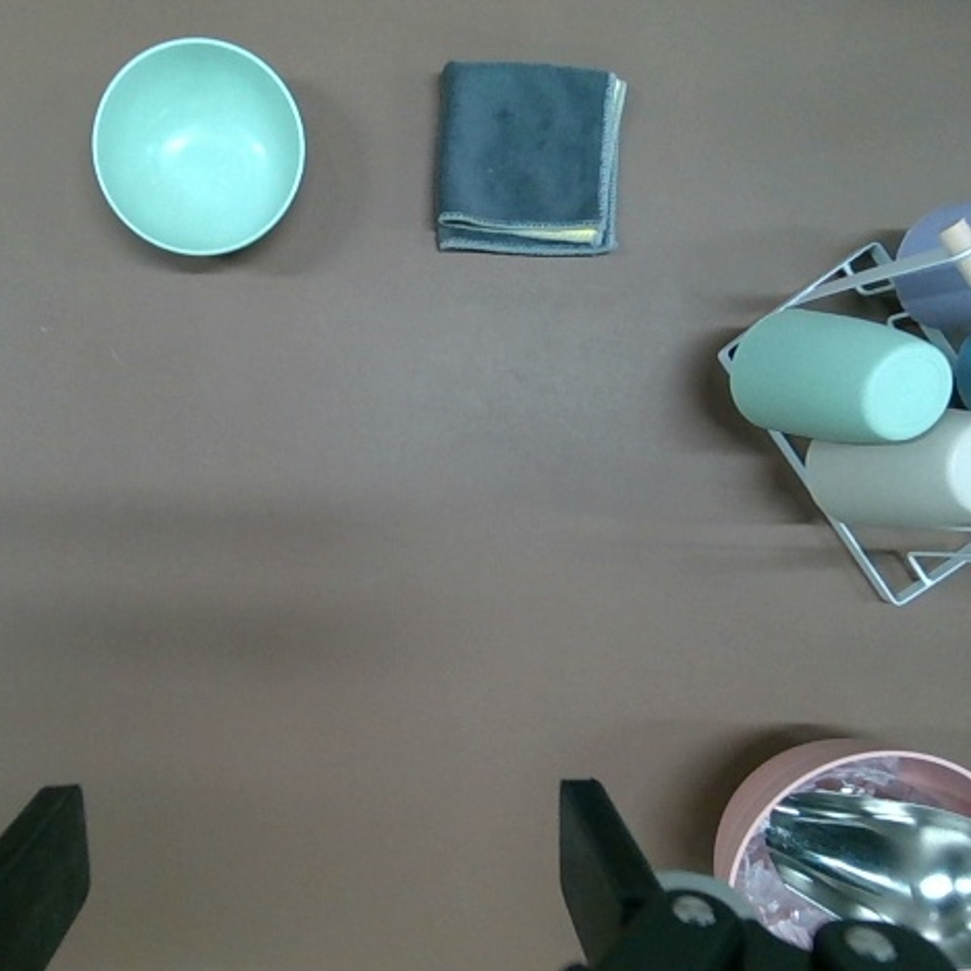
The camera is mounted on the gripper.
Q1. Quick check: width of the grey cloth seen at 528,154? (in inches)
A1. 4.8 inches

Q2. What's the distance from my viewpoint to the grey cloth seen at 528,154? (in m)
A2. 0.541 metres

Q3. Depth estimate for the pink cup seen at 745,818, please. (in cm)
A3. 52.3 centimetres

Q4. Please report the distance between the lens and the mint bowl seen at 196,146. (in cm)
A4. 54.4 centimetres

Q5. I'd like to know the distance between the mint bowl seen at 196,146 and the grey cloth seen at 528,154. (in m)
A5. 0.225 metres

